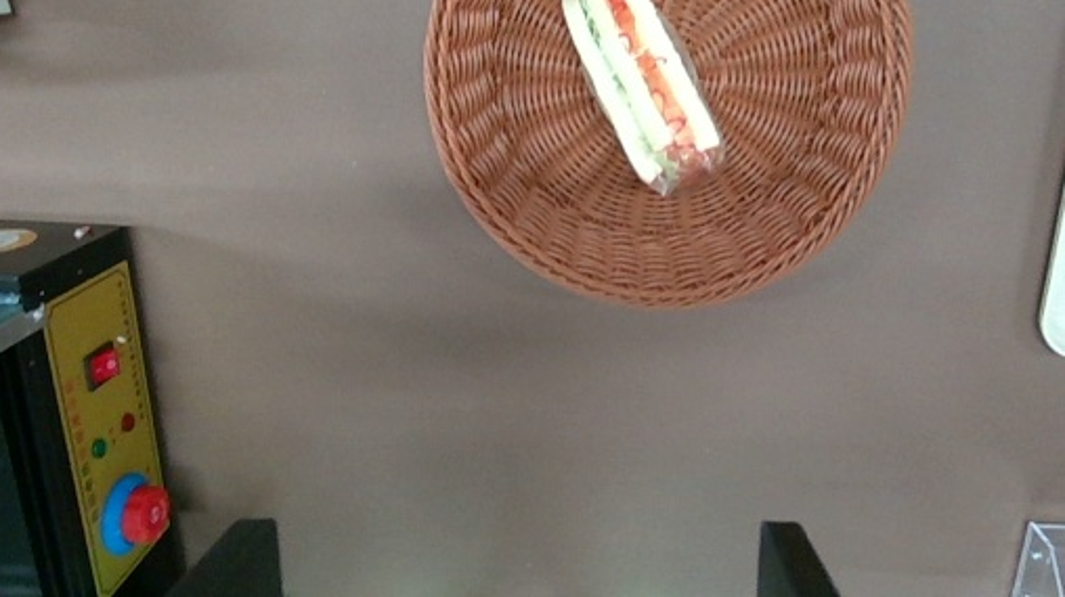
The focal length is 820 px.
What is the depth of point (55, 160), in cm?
58.0
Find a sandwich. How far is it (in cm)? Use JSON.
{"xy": [640, 74], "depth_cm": 45.5}
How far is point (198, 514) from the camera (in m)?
0.675
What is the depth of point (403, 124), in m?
0.562
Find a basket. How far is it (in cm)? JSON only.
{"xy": [791, 137], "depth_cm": 54.1}
